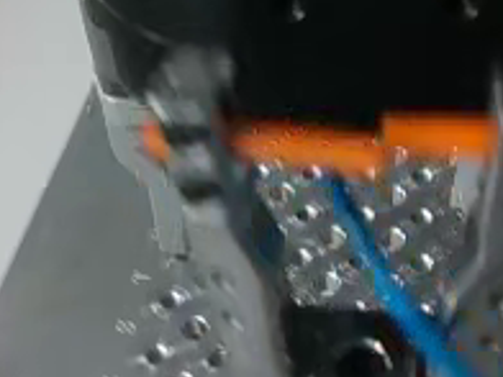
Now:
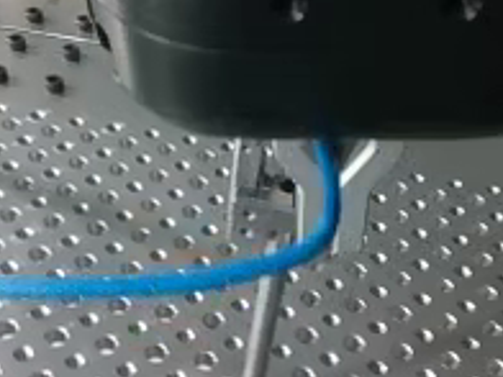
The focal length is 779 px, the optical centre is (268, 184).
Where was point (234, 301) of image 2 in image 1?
out of view
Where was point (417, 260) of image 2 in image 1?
out of view
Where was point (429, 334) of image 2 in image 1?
out of view
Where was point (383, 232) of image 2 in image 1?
out of view
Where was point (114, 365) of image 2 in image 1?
out of view
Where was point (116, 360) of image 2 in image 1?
out of view
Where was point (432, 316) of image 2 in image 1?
out of view
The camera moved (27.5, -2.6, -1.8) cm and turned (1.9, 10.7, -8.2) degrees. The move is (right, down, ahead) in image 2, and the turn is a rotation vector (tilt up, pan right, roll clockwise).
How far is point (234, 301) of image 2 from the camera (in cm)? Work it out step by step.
Match in image 1: out of view, so can't triangulate
Depth by eye ≈ 33.4 cm
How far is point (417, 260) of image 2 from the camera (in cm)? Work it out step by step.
Match in image 1: out of view, so can't triangulate
Depth by eye ≈ 36.4 cm
